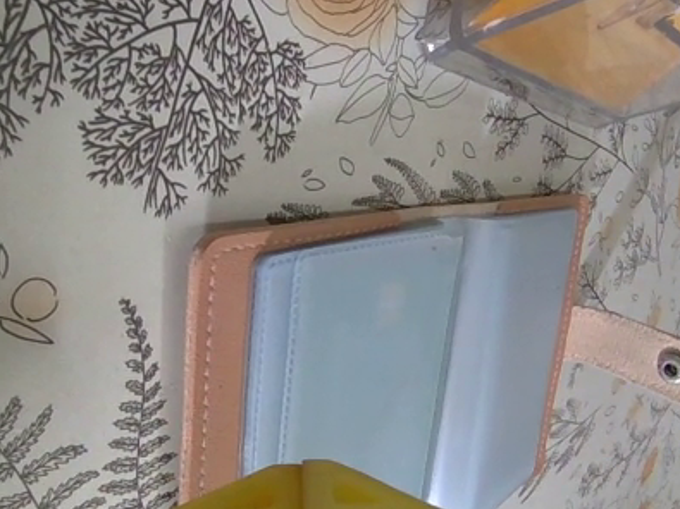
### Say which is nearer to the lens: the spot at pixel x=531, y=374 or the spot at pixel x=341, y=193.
I'd say the spot at pixel x=341, y=193.

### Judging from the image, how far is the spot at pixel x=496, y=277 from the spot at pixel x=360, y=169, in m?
Roughly 0.057m in a straight line.

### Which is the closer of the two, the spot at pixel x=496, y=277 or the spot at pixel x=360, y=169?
Going with the spot at pixel x=360, y=169.

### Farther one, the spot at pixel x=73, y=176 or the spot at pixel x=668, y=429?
Farther: the spot at pixel x=668, y=429

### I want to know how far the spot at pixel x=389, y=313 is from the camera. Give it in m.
0.152m or so.

